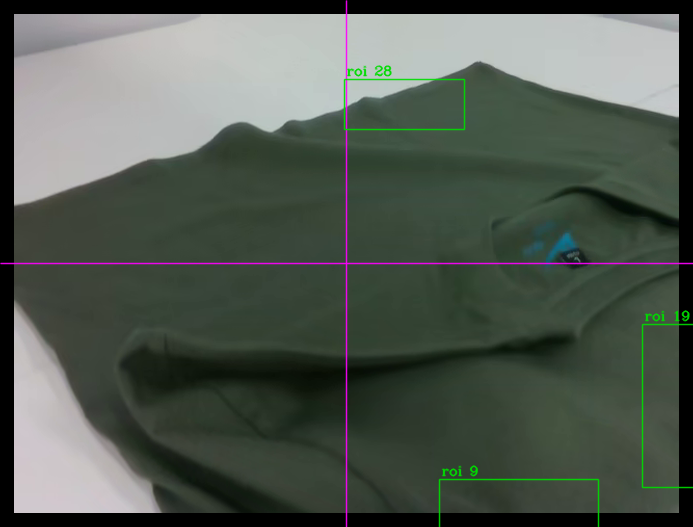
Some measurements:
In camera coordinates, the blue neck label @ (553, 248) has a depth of 0.387 meters.
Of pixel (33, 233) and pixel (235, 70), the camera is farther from pixel (235, 70).
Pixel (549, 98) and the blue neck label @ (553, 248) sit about 0.261 meters from each other.
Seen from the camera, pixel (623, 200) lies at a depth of 0.418 meters.
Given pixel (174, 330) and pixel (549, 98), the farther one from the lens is pixel (549, 98).
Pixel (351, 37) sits 0.793 meters from the camera.
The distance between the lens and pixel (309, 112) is 0.587 meters.
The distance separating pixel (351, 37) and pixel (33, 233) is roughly 0.506 meters.
